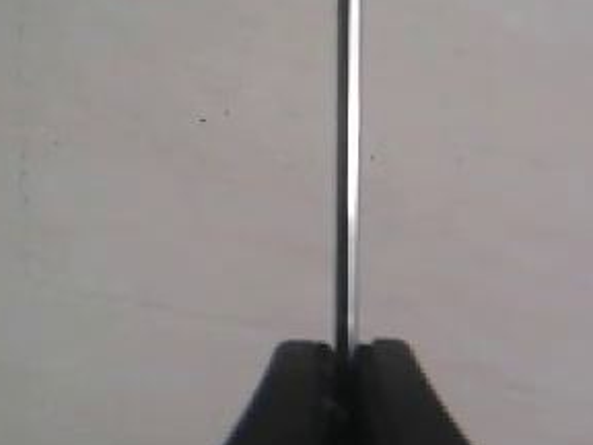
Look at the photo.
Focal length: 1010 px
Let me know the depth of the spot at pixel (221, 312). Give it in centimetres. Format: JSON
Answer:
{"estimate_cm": 25.2}
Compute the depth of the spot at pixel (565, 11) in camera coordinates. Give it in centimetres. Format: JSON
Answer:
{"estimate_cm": 23.3}
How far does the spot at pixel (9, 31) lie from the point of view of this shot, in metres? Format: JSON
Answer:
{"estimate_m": 0.246}
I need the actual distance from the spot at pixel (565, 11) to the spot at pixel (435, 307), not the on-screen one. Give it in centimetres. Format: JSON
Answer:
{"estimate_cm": 7.7}
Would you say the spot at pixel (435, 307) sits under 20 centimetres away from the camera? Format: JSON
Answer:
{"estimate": false}
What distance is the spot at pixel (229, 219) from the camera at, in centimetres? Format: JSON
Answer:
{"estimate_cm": 24.8}
